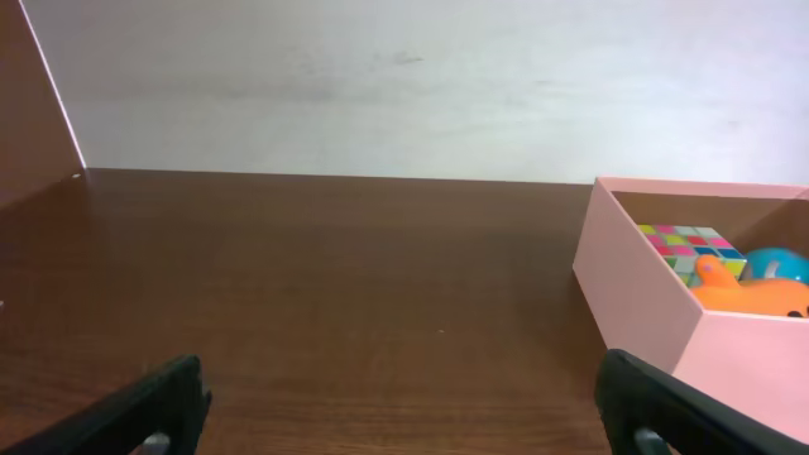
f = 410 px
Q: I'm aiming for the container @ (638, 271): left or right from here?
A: Pretty sure it's right.
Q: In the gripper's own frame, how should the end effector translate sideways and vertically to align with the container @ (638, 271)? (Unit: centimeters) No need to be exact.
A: You'd move 16 centimeters to the right and 8 centimeters down.
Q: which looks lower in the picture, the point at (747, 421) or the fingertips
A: The point at (747, 421) is lower in the picture.
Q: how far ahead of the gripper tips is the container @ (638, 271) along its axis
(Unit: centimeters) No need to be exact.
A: About 17 centimeters along the axis.
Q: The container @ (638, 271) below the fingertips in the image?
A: No.
